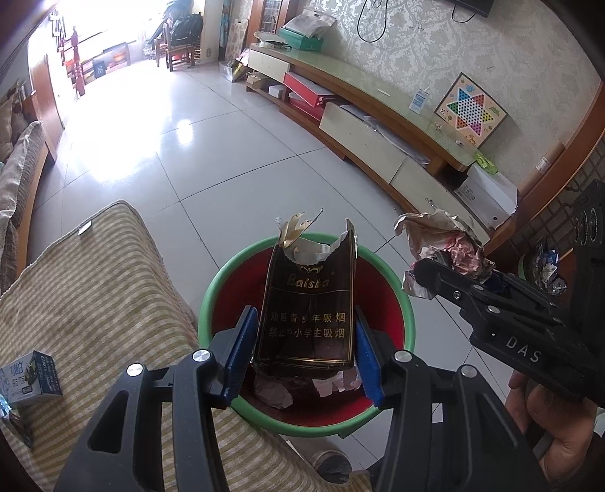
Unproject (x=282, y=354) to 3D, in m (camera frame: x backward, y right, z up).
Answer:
(-0.097, -0.009, -0.044)

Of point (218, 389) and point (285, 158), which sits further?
point (285, 158)

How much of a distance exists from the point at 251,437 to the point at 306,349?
13.5cm

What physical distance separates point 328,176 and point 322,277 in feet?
3.229

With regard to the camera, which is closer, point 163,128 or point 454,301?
point 454,301

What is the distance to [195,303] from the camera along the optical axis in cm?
62.3

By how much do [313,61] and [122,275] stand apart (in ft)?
4.284

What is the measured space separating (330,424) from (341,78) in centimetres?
116.4

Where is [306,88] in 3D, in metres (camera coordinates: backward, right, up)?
(-0.943, 0.017, 0.830)

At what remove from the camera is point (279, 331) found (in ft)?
0.327

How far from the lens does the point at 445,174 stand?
0.780m

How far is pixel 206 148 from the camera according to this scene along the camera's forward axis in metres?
0.978

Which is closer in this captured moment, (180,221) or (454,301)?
(454,301)

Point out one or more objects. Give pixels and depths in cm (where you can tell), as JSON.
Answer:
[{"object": "red trash bin", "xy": [390, 303], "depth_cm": 28.6}, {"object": "small box", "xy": [34, 372]}, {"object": "white tile floor", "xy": [211, 158], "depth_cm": 94.2}, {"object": "striped couch cushion", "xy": [95, 288]}, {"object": "torn dark cigarette pack", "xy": [308, 303], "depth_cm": 10.6}]

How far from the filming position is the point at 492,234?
0.687 meters

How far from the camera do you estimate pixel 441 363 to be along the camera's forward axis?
26.60 inches

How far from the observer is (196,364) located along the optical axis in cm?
6.8

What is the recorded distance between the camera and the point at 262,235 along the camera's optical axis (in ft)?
2.593
